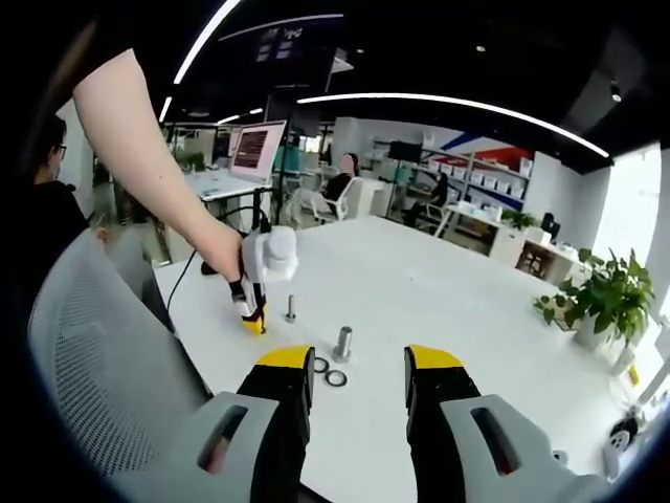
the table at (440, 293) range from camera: 59.2cm.
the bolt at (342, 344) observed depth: 32.4cm.
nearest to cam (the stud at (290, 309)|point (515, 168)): The stud at (290, 309).
